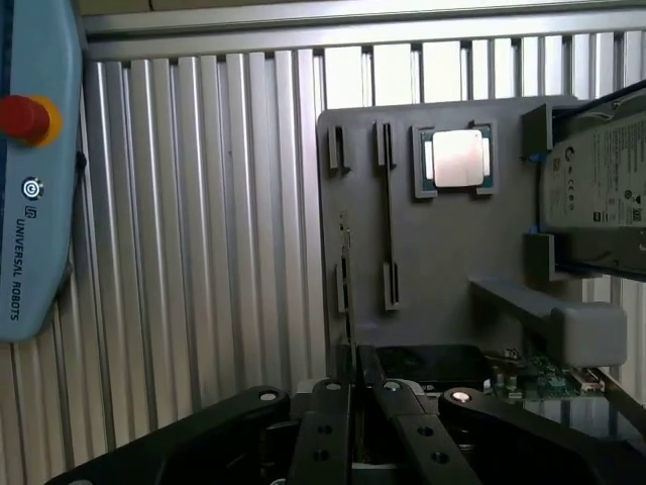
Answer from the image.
the square silver processor width = 4.9 cm
the square silver processor camera range = 30.3 cm
